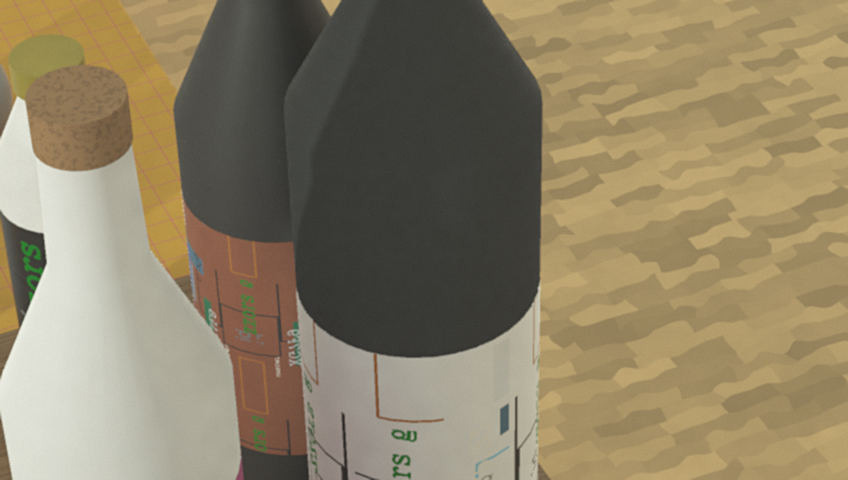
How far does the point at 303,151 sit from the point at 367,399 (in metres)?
0.101

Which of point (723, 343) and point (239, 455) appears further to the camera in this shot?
point (723, 343)

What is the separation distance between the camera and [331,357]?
84.0cm

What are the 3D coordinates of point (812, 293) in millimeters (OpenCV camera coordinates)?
(328, 45, 2007)

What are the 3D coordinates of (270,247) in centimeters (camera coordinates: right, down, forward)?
(-5.7, 0.3, 88.3)

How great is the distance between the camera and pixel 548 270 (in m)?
2.037

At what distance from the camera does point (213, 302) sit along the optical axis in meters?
0.915

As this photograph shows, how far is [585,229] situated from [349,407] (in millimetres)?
1243

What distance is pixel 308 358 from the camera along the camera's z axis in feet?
2.815

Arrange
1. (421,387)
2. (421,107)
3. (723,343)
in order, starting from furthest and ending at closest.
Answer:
(723,343) > (421,387) > (421,107)

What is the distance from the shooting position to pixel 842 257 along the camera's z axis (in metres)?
2.042

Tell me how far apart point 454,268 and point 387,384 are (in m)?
0.057

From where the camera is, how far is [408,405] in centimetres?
83.8

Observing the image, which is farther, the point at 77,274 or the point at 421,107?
the point at 421,107

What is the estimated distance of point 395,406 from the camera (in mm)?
839

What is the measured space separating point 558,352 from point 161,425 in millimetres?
1228

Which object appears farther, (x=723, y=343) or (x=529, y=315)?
(x=723, y=343)

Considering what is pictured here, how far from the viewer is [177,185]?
3.792ft

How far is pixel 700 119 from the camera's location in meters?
2.199

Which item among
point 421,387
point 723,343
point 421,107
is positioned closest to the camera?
point 421,107

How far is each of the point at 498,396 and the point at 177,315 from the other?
150mm

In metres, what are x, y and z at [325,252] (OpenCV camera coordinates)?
(-0.034, 0.004, 0.810)

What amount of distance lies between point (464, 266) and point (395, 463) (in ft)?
0.308
